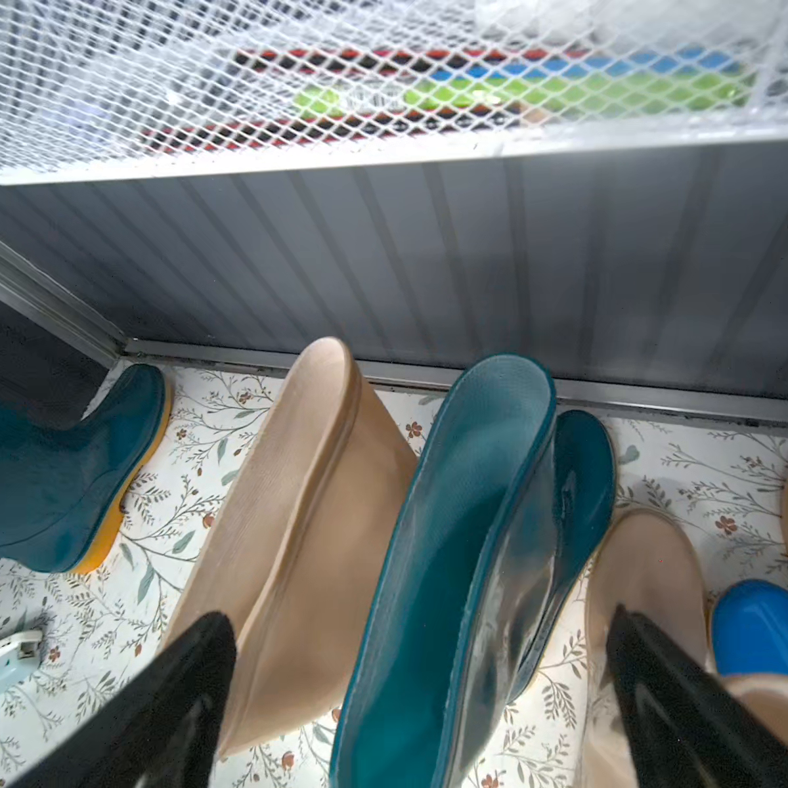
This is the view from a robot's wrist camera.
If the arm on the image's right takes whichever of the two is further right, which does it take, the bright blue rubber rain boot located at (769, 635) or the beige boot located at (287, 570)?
the bright blue rubber rain boot

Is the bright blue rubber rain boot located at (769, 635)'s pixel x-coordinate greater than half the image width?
yes

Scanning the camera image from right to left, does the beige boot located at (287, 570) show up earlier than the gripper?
no

